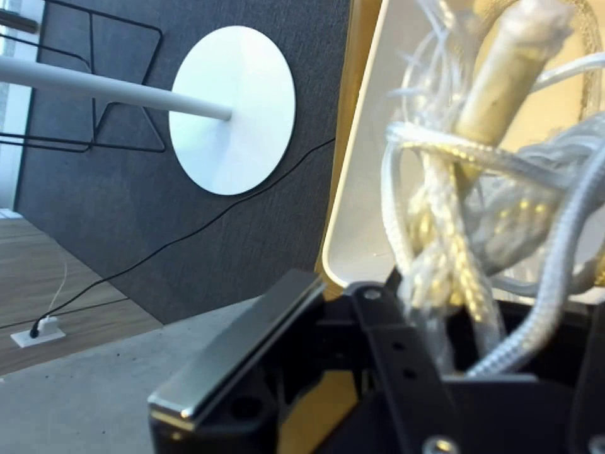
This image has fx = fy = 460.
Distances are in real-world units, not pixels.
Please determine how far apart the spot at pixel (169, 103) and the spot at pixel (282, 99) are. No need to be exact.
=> Roughly 0.3 metres.
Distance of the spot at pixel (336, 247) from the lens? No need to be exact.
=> I'd estimate 0.5 metres.
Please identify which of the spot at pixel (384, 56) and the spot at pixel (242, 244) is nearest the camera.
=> It looks like the spot at pixel (384, 56) is nearer.
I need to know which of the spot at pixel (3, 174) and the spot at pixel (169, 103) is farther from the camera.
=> The farther one is the spot at pixel (3, 174).
